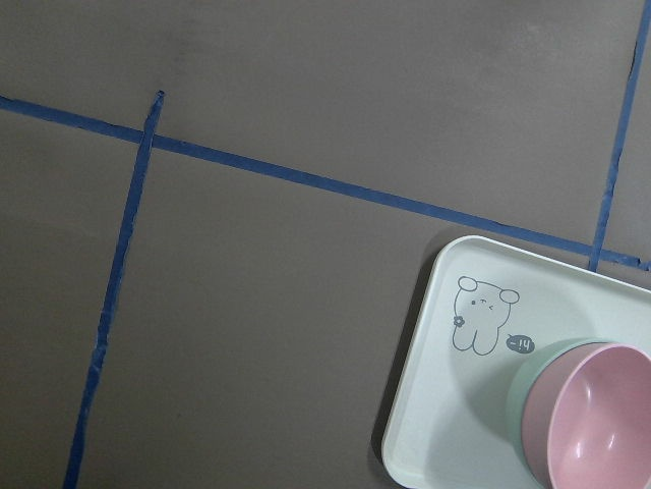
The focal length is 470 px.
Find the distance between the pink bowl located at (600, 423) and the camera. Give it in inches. 16.2 inches
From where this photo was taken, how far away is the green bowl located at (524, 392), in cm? 37.1 centimetres
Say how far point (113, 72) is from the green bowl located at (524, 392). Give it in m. 0.401 metres
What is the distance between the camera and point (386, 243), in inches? 15.7 inches
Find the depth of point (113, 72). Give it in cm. 35.8 centimetres
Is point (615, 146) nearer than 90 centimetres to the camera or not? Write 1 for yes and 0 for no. 1
